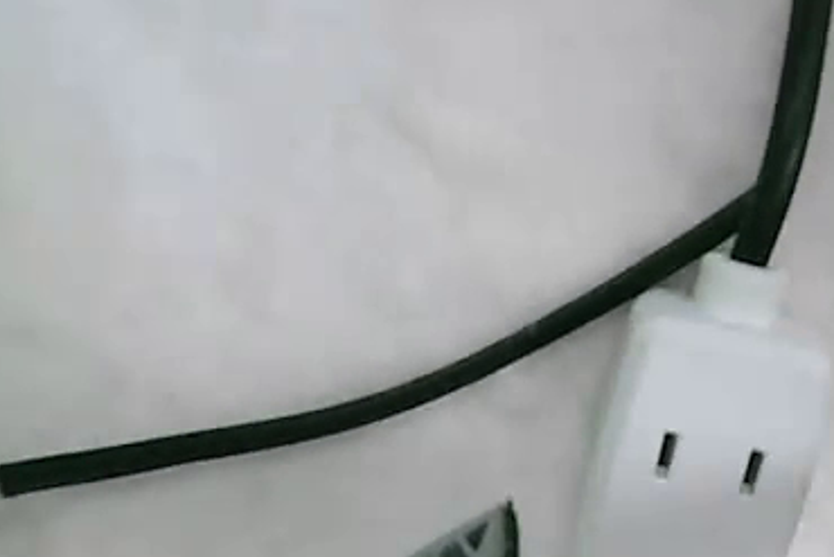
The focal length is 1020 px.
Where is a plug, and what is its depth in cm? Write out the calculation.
Position in the image: (715, 422)
Edge pixels: (599, 425), (809, 486)
Apparent span = sqrt((809 - 599)^2 + (486 - 425)^2) = 219 px
Actual span: about 3.1 cm
Depth = focal length * actual span / apparent span = 1020 * 3.1 / 219 = 14.4 cm
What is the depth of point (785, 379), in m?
0.141
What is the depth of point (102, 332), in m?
0.147
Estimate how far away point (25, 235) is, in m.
0.142
